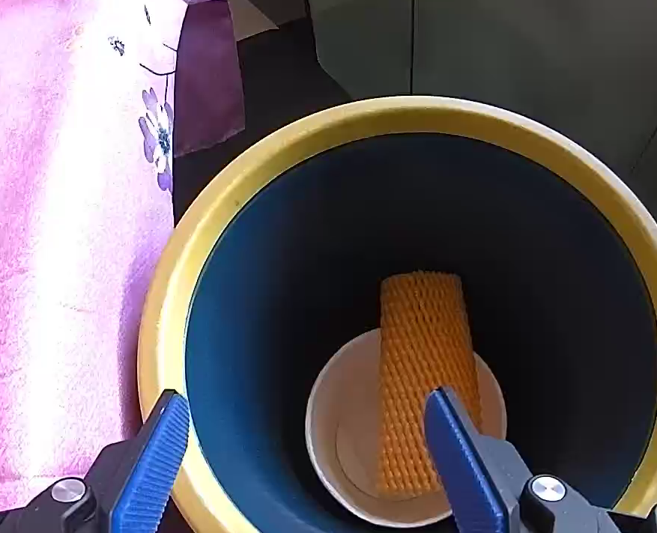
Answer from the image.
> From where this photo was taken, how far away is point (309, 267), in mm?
261 mm
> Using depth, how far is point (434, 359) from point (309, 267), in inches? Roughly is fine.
4 in
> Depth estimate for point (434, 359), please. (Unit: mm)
270 mm
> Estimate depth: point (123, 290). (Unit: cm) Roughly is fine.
18 cm
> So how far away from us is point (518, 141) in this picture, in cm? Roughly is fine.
21 cm
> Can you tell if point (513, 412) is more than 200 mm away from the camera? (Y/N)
Y
